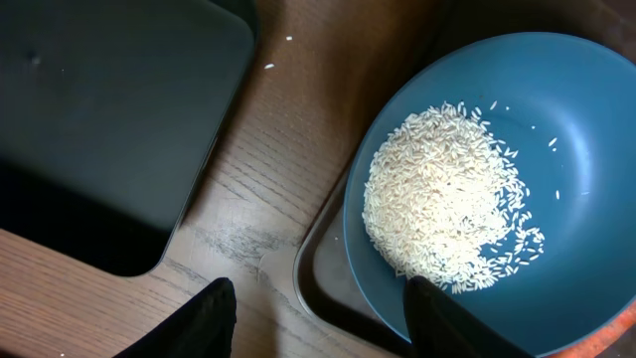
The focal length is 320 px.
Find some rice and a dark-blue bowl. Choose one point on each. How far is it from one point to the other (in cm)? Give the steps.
Rice: at (438, 212), depth ≈ 22.8 cm
Dark-blue bowl: at (551, 75), depth ≈ 19.6 cm
Offset across the image ≈ 10.5 cm
Depth offset = 22.8 - 19.6 = 3.2 cm
Total distance = √(offset across the image² + depth offset²) = √(10.5² + 3.2²) = 11.0 cm
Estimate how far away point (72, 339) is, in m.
0.254
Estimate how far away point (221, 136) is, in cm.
22.3
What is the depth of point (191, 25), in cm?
20.7
